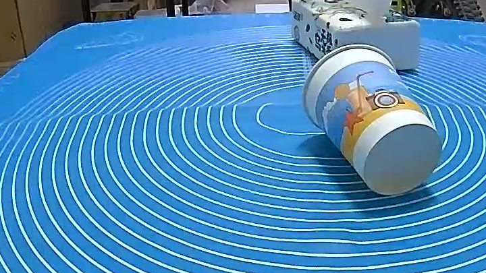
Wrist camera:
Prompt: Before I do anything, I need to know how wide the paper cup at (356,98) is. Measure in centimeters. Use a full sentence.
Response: To grasp the paper cup at (356,98), the gripper must open about 5.2 centimeters.

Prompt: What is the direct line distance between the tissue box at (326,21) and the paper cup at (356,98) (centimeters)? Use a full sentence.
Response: The paper cup at (356,98) lies at a distance from the tissue box at (326,21) of about 18.8 centimeters.

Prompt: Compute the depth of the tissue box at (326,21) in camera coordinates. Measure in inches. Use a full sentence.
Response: In camera coordinates, the tissue box at (326,21) has a depth of 17.2 inches.

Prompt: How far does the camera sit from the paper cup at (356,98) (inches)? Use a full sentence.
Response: Seen from the camera, the paper cup at (356,98) lies at a depth of 11.0 inches.

